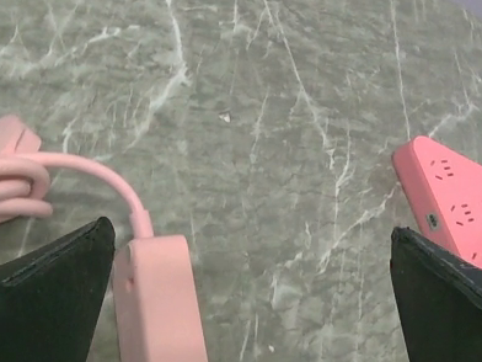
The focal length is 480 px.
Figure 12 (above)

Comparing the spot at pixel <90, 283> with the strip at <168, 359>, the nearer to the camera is the spot at pixel <90, 283>.
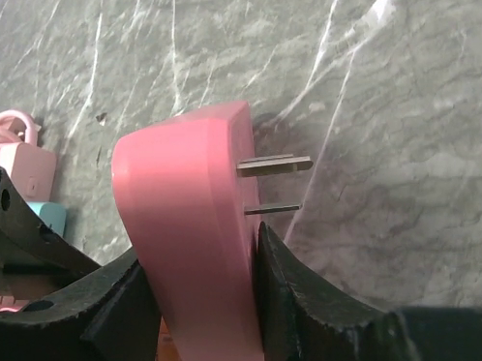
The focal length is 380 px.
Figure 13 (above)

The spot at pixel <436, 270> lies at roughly 5.9 inches from the camera.
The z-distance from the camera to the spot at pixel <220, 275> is 4.0 inches.
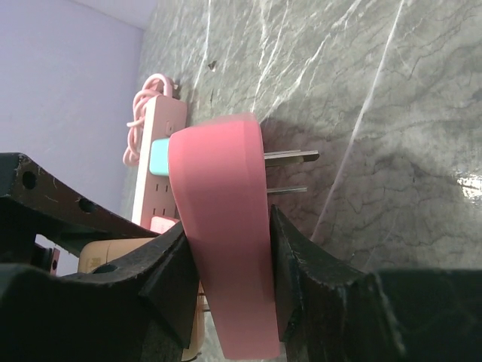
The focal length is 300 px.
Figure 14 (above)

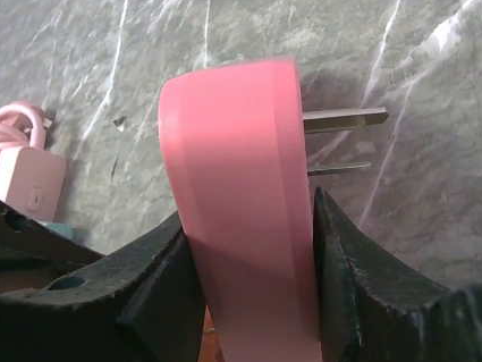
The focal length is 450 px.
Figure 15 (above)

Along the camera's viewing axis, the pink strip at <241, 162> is 3.5 inches out.
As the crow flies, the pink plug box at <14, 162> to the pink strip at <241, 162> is 11.9 inches.
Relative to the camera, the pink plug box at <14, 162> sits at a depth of 13.4 inches.
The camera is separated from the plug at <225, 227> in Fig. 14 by 4.0 inches.
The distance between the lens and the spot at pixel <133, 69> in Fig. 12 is 12.6 inches.
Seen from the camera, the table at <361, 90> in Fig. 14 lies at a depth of 5.7 inches.
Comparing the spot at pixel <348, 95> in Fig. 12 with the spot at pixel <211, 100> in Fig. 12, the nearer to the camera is the spot at pixel <211, 100> in Fig. 12.
